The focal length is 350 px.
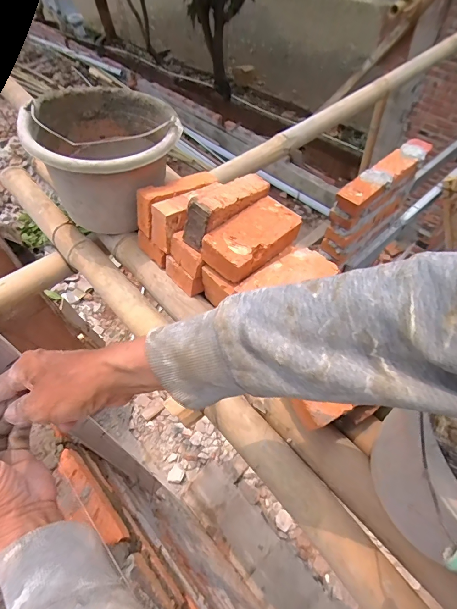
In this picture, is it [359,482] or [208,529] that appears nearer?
[359,482]

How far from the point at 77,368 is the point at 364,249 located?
127.6 centimetres

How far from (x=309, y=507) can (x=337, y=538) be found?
0.043 m

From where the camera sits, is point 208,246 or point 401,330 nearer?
point 401,330

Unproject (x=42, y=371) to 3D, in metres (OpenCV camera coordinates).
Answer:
(-0.161, 0.058, 0.303)

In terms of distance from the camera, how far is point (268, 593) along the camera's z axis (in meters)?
2.204

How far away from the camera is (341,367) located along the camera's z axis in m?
0.217

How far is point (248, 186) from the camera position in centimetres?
57.8

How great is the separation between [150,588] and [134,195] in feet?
1.868

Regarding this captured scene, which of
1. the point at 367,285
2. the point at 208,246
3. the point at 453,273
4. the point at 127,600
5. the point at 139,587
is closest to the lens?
the point at 453,273

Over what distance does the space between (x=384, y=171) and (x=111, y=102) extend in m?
0.840

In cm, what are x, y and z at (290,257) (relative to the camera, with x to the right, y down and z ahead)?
(10.0, -7.7, 56.7)

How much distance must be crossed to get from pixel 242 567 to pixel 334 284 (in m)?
2.714

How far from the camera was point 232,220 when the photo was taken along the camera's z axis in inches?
21.69

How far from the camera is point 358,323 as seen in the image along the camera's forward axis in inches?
8.35

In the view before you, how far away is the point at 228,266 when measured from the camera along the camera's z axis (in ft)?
1.695

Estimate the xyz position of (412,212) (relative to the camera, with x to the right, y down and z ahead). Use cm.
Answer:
(73.9, -37.2, 140.8)

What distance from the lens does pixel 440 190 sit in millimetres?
1501

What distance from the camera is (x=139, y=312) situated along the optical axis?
2.028 feet

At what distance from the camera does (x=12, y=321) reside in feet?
5.578

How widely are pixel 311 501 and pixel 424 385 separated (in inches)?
12.33

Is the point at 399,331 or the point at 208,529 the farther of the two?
the point at 208,529

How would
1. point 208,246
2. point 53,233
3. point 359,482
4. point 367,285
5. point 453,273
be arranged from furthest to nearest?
1. point 53,233
2. point 208,246
3. point 359,482
4. point 367,285
5. point 453,273
